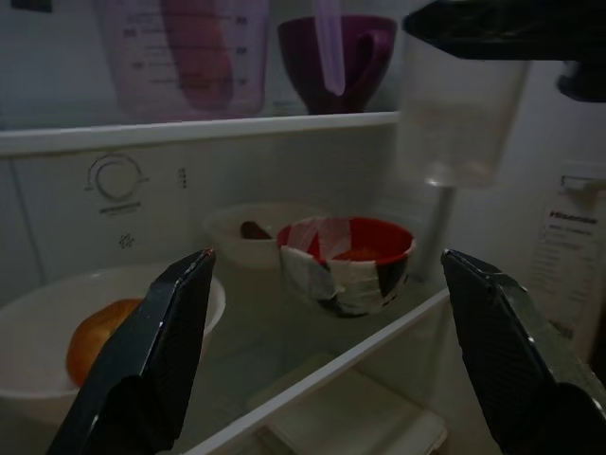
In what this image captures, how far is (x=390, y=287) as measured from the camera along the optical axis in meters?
0.31

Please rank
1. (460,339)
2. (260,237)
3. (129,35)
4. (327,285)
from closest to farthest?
(460,339) → (129,35) → (327,285) → (260,237)

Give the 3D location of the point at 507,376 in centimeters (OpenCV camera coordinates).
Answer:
(4.0, 2.9, 7.3)

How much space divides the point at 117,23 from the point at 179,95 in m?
0.04

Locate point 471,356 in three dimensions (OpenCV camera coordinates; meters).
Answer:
(0.040, 0.031, 0.090)

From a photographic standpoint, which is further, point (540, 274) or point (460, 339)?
point (540, 274)

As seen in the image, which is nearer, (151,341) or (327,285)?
(151,341)

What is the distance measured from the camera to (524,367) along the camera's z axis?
0.07 m

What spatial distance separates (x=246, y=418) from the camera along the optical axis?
0.23 m

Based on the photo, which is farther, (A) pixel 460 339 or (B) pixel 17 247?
(B) pixel 17 247

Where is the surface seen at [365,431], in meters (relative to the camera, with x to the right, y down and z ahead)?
(0.070, 0.228, 0.417)

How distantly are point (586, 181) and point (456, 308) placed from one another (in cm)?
26.3

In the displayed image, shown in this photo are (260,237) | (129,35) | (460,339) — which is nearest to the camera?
(460,339)

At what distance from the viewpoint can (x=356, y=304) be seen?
0.988 feet

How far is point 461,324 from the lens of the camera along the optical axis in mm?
96

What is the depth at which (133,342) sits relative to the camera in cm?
6.8

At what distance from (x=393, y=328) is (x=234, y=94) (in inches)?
9.12

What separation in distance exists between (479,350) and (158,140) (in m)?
0.15

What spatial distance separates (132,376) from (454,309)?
0.08 metres

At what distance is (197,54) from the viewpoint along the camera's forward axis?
0.21 meters

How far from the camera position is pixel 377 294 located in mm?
302

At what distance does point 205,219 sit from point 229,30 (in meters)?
0.28

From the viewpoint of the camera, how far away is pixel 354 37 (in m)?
0.28
